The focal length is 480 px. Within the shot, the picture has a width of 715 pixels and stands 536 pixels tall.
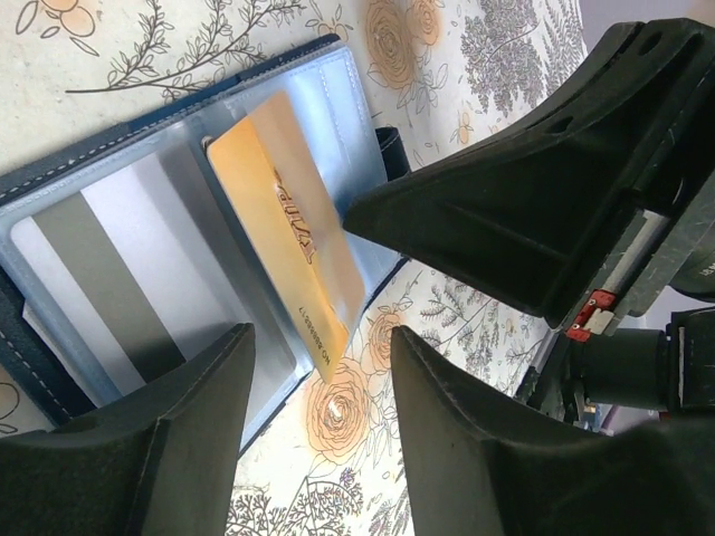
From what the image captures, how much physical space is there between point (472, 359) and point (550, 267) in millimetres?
120

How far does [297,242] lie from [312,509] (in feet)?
0.336

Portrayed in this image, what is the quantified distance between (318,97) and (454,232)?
6.9 cm

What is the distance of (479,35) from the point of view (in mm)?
312

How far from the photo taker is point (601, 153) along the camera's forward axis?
0.519ft

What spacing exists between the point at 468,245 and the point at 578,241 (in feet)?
0.120

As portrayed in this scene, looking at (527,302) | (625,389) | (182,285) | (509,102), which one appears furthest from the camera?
(625,389)

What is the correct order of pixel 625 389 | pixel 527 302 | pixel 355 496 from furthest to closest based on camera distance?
pixel 625 389 → pixel 355 496 → pixel 527 302

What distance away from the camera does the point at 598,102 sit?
15.3cm

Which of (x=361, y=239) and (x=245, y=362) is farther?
(x=361, y=239)

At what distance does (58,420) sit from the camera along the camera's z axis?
0.368ft

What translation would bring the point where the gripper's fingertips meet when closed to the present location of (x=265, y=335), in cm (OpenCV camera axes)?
(-2.0, 0.2, 0.9)

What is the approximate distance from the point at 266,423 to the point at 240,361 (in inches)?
1.90

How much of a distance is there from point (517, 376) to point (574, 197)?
7.76 inches

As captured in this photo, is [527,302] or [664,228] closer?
[664,228]

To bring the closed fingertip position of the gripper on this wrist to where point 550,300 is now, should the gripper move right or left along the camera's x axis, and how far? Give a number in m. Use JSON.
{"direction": "right", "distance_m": 0.080}

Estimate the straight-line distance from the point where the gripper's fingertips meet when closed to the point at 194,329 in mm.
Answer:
38

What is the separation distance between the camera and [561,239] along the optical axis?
17.3 centimetres

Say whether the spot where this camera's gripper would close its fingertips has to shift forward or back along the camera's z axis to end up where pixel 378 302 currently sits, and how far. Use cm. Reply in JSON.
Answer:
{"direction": "forward", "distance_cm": 6.8}

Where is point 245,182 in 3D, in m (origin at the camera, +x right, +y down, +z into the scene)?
(-0.032, -0.024, 0.134)

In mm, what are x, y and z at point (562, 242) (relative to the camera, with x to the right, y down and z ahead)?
(72, -9, 172)

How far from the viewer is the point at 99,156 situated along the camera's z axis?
0.119 m

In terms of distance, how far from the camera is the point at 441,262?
0.184 meters

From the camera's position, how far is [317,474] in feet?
0.599

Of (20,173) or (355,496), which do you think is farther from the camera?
(355,496)

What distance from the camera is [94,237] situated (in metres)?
0.117

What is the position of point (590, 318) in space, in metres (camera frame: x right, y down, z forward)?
(0.079, 0.017, 0.167)
